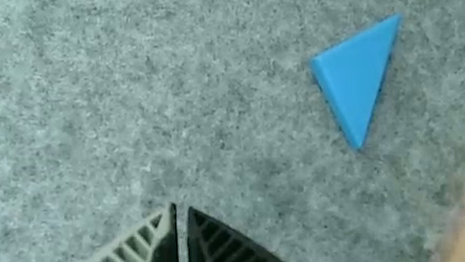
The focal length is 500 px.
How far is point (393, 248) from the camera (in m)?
0.175
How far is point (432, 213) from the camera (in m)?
0.177
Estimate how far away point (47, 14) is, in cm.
17.2
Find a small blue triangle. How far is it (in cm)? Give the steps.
Pixel: (359, 89)
Edge pixels: (310, 62), (382, 83)
Apparent span = √((382 − 310)² + (83 − 62)²) = 75 px
True span ≈ 2.5 cm
Depth = focal length × true span ÷ apparent span = 500 × 2.5 ÷ 75 = 16.7 cm
